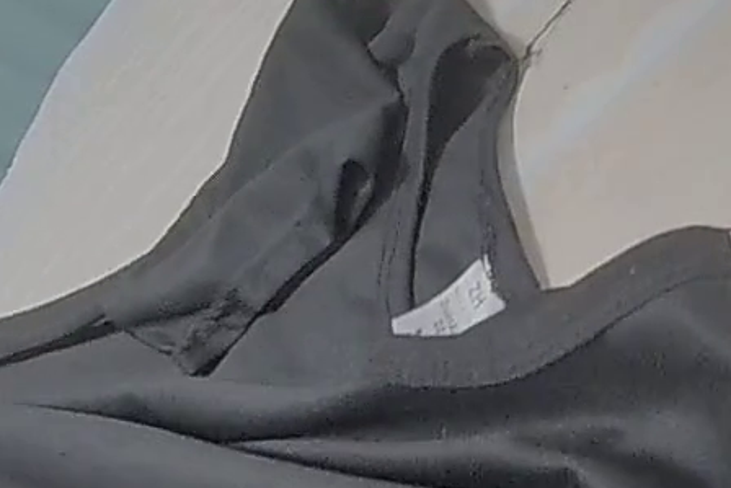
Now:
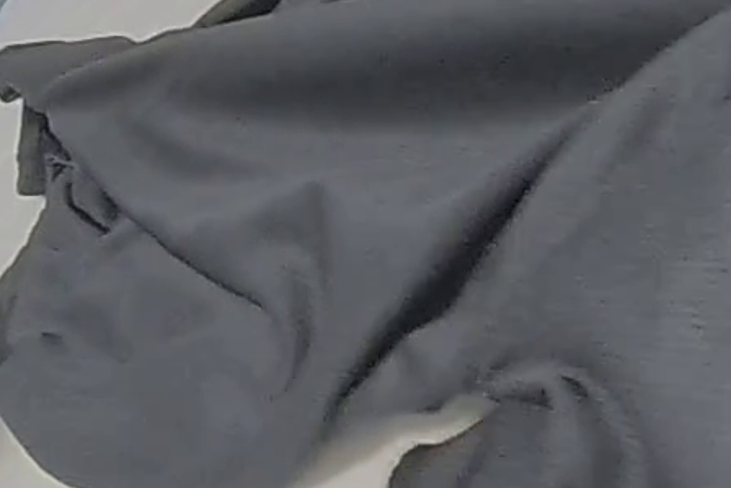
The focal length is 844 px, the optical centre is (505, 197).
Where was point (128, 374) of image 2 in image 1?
out of view
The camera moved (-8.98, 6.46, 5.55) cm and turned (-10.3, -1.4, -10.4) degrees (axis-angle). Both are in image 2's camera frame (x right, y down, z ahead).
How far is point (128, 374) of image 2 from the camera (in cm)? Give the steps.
In image 1: out of view, so can't triangulate
Estimated depth ≈ 25.3 cm
